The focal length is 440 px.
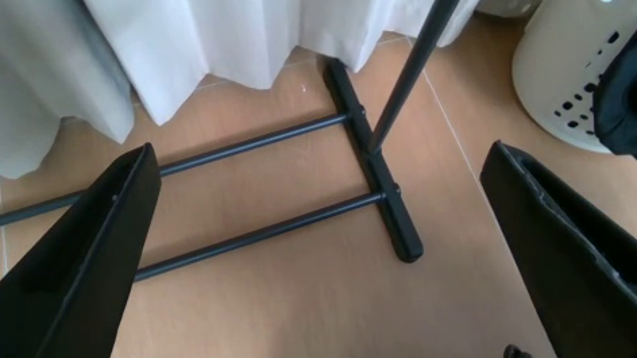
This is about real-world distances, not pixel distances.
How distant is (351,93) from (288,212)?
10.26 inches

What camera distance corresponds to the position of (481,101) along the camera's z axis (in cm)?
89.8

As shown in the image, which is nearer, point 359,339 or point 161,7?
point 161,7

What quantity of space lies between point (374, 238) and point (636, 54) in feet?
1.474

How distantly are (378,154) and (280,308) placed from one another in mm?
320

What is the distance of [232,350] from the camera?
69.7cm

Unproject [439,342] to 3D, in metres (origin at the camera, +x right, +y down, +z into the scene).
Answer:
(0.194, 0.265, 0.728)

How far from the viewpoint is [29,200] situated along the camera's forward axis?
746mm

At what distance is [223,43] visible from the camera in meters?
0.717

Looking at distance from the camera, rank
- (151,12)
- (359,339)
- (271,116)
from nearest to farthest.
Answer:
1. (151,12)
2. (359,339)
3. (271,116)

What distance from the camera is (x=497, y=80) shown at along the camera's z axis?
3.018ft

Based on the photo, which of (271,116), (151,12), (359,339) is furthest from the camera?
(271,116)

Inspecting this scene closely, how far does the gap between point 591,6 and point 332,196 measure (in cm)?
48.1

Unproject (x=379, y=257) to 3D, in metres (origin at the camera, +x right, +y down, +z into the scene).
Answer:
(0.103, 0.135, 0.769)

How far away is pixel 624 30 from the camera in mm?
596

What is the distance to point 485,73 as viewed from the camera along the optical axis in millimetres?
924

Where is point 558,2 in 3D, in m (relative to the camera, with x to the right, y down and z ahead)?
(0.384, -0.285, 0.727)

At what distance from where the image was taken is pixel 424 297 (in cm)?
75.2

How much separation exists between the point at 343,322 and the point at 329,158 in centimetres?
29.0

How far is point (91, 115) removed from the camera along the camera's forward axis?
69.0cm

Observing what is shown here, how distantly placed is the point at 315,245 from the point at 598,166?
1.856ft

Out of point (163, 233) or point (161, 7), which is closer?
point (161, 7)

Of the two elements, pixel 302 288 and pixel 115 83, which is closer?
pixel 115 83
